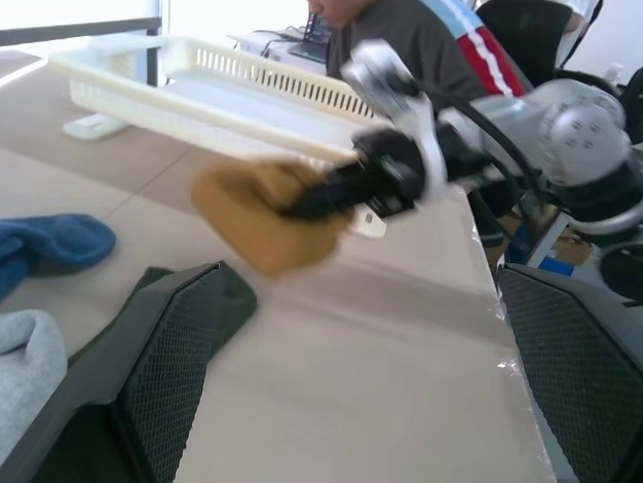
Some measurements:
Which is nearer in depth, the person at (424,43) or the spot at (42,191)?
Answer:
The nearer one is the spot at (42,191).
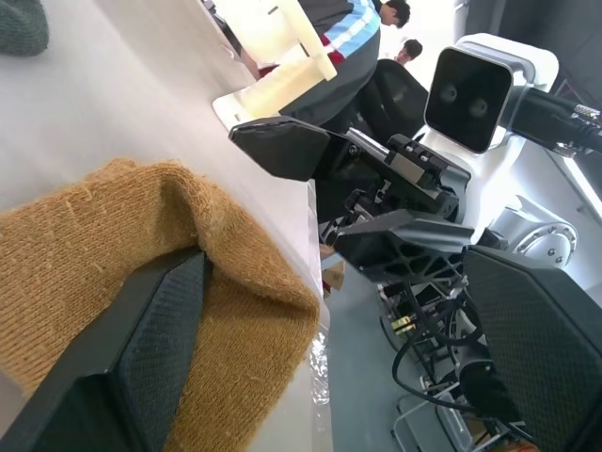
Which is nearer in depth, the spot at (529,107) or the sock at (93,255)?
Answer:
The nearer one is the sock at (93,255).
